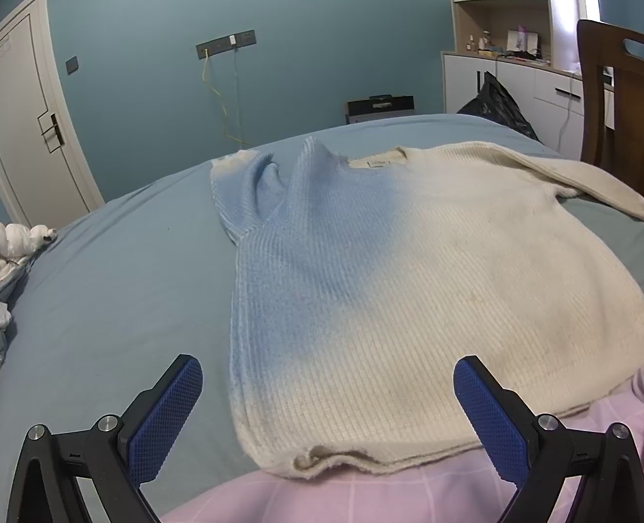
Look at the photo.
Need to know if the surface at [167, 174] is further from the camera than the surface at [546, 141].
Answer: Yes.
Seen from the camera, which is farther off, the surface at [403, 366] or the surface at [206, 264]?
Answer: The surface at [206, 264] sits farther back.
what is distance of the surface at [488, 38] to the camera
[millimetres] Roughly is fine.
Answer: About 1453 millimetres from the camera.
